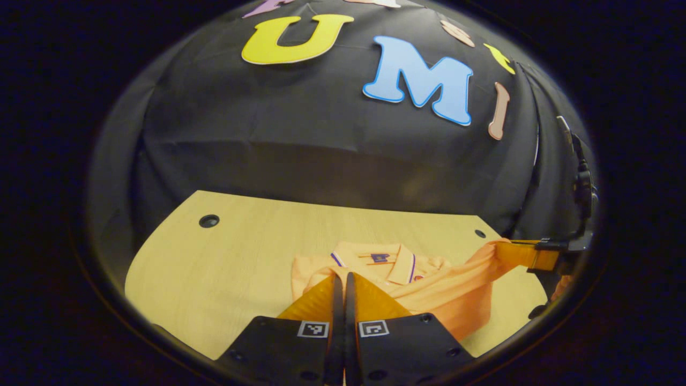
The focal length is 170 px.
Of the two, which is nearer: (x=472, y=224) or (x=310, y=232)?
(x=310, y=232)

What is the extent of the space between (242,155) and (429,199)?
0.634 meters

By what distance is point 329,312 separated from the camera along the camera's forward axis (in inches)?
3.15

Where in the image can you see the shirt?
(429, 292)

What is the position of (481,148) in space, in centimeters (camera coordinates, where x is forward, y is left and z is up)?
(45.5, -51.1, 20.8)

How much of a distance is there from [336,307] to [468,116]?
2.121 ft

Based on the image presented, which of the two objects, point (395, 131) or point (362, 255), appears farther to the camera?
point (395, 131)

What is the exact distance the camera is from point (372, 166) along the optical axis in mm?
478

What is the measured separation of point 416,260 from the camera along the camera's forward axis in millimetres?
324

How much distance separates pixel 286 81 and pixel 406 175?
0.471m

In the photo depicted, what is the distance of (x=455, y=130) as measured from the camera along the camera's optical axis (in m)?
0.422

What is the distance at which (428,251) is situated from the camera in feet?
1.239

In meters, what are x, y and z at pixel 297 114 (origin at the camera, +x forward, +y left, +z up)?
(0.393, 0.121, 0.248)

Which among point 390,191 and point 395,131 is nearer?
point 395,131

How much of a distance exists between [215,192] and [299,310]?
1.919 ft

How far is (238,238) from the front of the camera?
31.4 centimetres

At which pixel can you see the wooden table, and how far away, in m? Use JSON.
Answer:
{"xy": [224, 262], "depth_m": 0.245}

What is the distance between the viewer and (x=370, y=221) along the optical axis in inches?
18.61

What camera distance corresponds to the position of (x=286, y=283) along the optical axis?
0.246m
